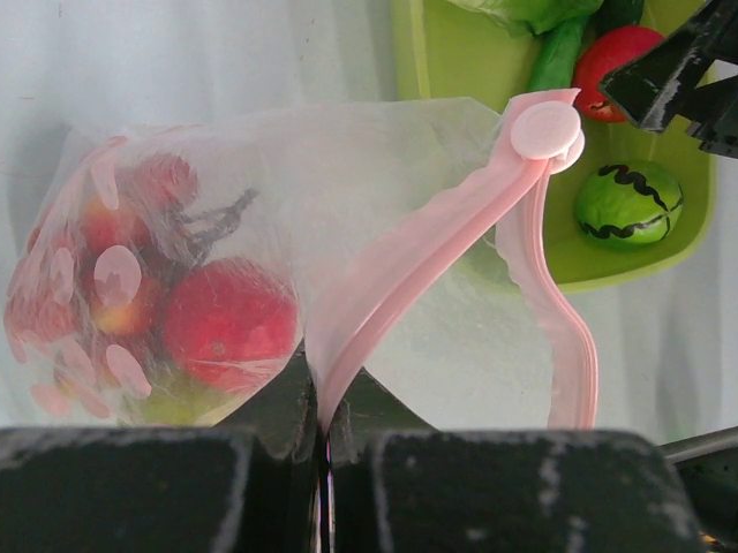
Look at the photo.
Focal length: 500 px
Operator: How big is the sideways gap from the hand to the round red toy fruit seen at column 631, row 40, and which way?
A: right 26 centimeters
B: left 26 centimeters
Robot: A
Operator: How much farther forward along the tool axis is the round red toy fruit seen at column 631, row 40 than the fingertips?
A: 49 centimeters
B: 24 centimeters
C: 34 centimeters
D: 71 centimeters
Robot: C
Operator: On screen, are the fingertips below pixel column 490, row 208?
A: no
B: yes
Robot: B
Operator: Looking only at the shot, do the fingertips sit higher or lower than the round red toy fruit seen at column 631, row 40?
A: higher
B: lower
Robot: B
